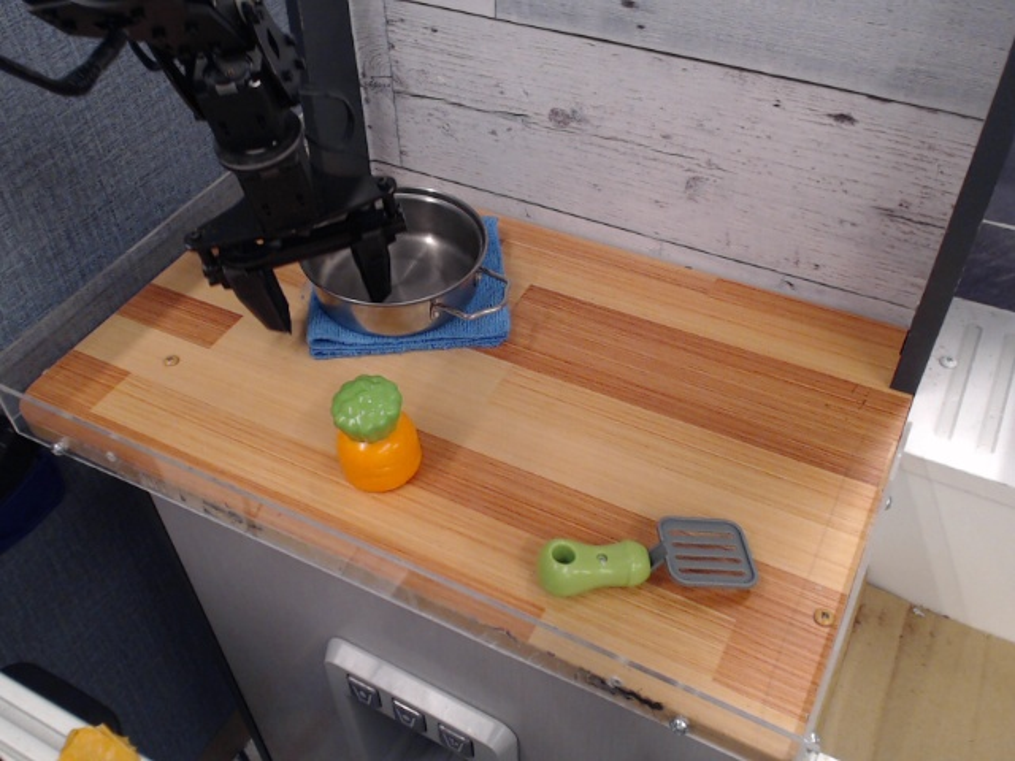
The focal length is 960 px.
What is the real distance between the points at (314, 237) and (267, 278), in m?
0.038
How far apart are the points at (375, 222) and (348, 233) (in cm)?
1.6
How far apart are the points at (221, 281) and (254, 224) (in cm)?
3.7
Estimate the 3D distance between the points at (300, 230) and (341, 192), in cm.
2.8
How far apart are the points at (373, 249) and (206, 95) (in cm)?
11.1
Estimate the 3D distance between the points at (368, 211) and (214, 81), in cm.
9.9
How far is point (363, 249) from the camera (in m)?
0.469
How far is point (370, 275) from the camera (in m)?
0.484
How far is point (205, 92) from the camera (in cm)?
38.9
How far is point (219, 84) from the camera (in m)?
0.390
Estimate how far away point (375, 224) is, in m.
0.465
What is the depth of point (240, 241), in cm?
45.2
